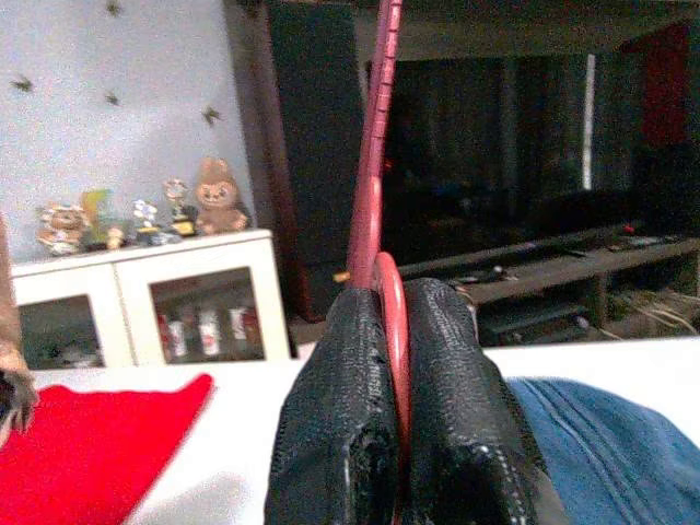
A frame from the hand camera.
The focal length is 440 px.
Distance of the spot at [328, 340] from camera < 50mm?
No.
What's the depth to the spot at [120, 461] in mm? No need to be exact.
441mm.
In this photo, does the spot at [654, 503] lie less than 100mm from the point the shot was taken from?
No.
What distance is there between the spot at [328, 340] and the spot at [46, 294] in mm? No need to be exact.
1137mm.
I'd like the distance from the camera to the spot at [119, 327]. I need it in mm. No need to be exact.
1026mm.
How far away from the viewer does the spot at [56, 359] sit in mm? No need to be exact.
1011mm.
